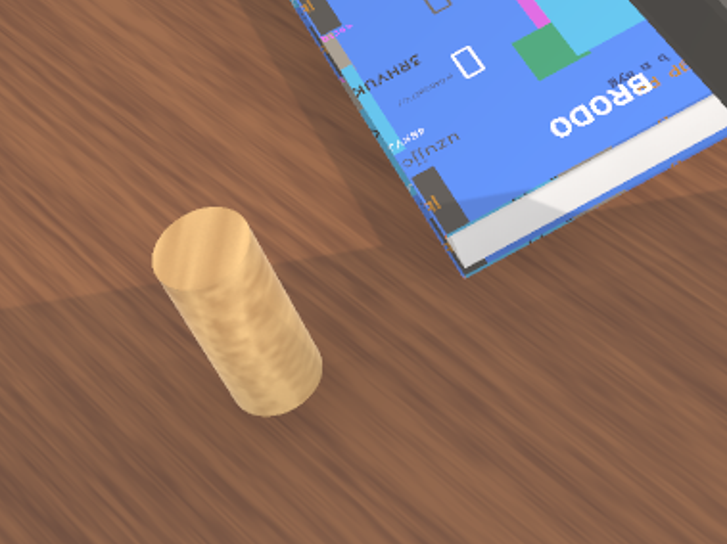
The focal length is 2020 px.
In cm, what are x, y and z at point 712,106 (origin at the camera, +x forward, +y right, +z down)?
(47.4, 8.1, -3.9)

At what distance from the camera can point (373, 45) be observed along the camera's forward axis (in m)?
0.51

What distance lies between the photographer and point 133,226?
0.52 m

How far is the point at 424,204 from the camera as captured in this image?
474 mm

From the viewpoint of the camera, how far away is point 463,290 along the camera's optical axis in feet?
1.56

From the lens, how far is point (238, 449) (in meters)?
0.47

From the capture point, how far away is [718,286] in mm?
455

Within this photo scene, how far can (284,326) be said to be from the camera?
45.5 cm

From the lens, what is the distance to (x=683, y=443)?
0.43 meters

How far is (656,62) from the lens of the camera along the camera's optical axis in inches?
18.84

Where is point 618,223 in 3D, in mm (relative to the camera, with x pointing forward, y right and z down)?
(475, 60, -11)
